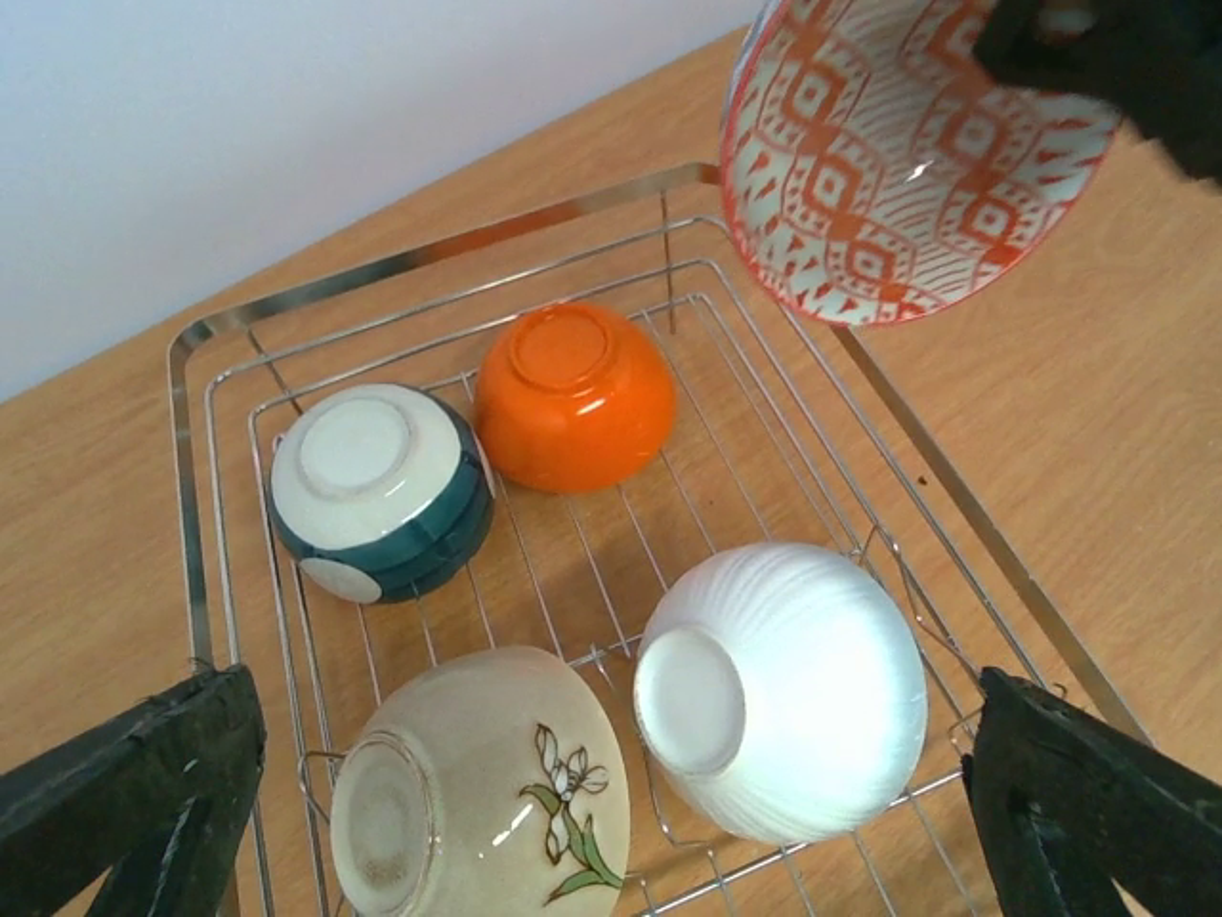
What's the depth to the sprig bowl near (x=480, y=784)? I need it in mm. 239 millimetres
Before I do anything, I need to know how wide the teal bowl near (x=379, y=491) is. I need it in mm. 106 millimetres
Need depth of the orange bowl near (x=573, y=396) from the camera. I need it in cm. 38.0 centimetres
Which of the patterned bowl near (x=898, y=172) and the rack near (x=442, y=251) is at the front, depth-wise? the patterned bowl
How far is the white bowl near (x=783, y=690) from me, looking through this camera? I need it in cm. 25.4 centimetres
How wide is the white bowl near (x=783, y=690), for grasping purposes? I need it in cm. 10.5 centimetres
